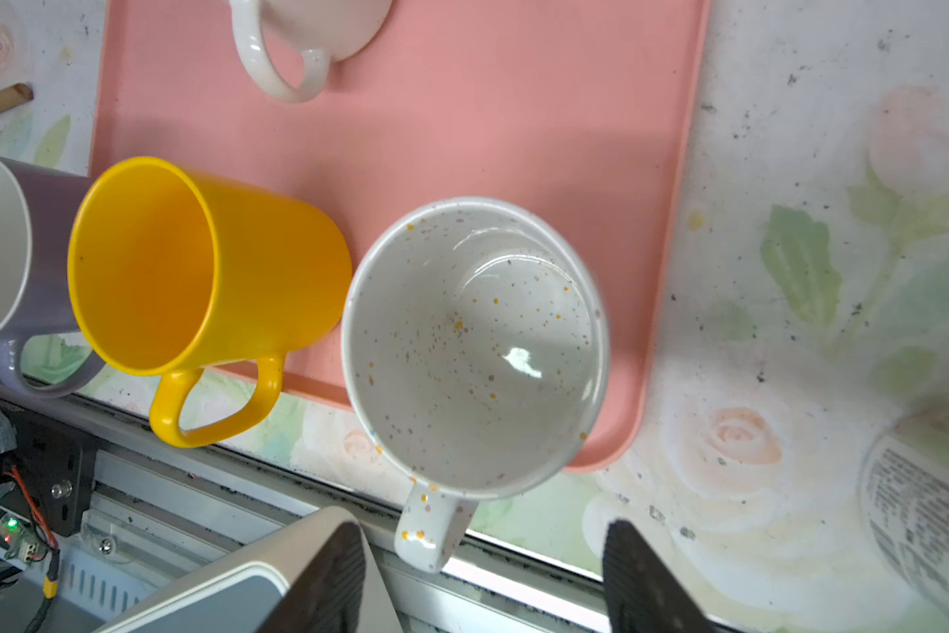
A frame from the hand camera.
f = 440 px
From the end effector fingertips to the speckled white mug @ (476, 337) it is 14 cm.
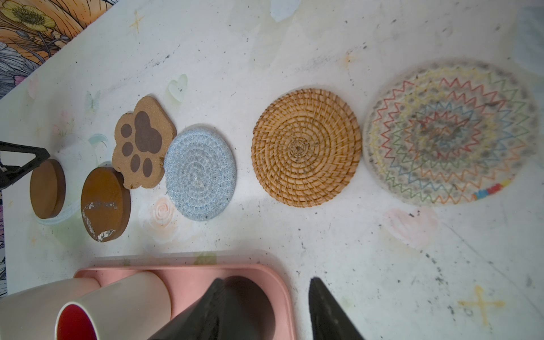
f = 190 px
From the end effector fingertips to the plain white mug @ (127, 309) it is 20 cm.
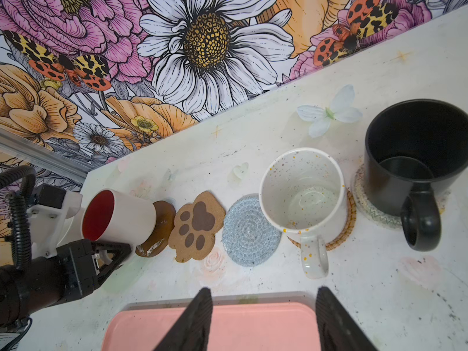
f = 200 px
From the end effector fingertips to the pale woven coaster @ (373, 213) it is 21 cm.
